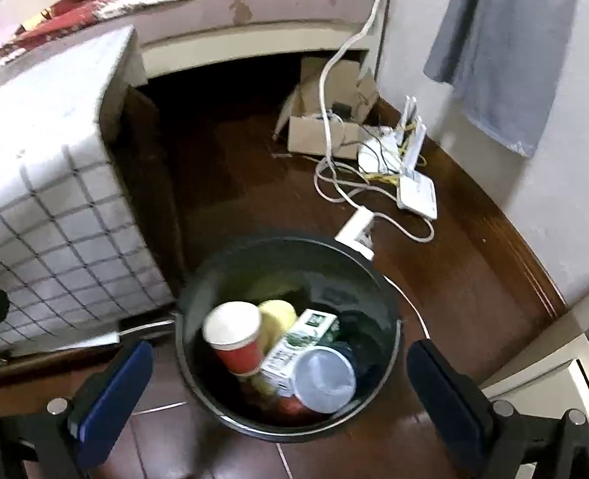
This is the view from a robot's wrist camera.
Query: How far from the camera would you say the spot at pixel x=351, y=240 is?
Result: approx. 612 millimeters
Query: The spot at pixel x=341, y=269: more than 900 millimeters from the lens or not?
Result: no
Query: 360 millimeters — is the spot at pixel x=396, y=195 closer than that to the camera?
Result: no
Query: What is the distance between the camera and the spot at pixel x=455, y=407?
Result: approx. 71 millimeters
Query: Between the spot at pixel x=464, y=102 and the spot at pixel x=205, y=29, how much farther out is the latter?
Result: approx. 130 millimeters
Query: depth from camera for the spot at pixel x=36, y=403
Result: approx. 401 millimeters
